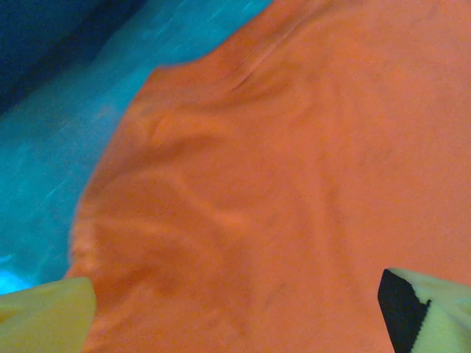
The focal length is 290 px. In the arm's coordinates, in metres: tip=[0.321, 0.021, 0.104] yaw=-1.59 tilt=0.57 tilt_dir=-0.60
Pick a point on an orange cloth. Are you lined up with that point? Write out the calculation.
Orange cloth: pixel (287, 165)
Where the gripper would land: (188, 235)
Offset right in the image ≈ 0.068 m
Offset up in the image ≈ 0.044 m
Image right, in the arm's axes = (cos(yaw), sin(yaw)) = (cos(-1.59), sin(-1.59)) = (-0.019, -1.000)
Image up, in the arm's axes = (-sin(yaw), cos(yaw)) = (1.000, -0.019)
Move = offset right · image right + offset up · image up = 0.068 · (-0.019, -1.000) + 0.044 · (1.000, -0.019) = (0.043, -0.069) m
New position = tip + move = (0.321, 0.021) + (0.043, -0.069) = (0.364, -0.048) m
Distance to move = √(0.043² + (-0.069)²) = 0.081 m
Lined up (within 0.02 m)? 0.081 ≥ 0.02, so no
